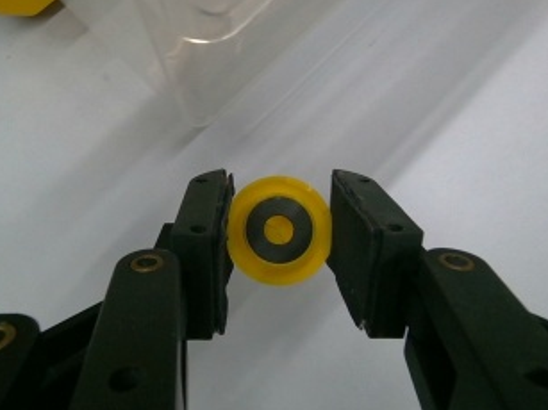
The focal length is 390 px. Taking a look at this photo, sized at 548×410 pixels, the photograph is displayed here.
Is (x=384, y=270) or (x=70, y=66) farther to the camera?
(x=70, y=66)

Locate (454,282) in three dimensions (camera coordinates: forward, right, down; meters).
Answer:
(0.066, 0.030, 0.013)

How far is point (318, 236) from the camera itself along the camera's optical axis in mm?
93

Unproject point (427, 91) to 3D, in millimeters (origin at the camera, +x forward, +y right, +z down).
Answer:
(158, 61, -45)

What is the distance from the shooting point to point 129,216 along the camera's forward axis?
5.62 inches

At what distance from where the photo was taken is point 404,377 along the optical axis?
0.452ft

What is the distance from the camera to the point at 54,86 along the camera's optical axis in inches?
6.01

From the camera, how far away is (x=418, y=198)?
15.0cm

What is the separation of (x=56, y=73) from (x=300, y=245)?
130 mm

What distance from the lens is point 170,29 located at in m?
0.157

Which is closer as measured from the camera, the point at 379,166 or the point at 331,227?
the point at 331,227

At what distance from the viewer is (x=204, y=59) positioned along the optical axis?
155 mm

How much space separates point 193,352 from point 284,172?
2.89 inches

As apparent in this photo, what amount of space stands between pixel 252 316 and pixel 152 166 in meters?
0.068

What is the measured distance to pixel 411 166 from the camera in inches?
5.98

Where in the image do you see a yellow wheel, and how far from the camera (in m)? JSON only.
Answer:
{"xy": [281, 230], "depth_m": 0.094}

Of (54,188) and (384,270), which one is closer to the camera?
(384,270)
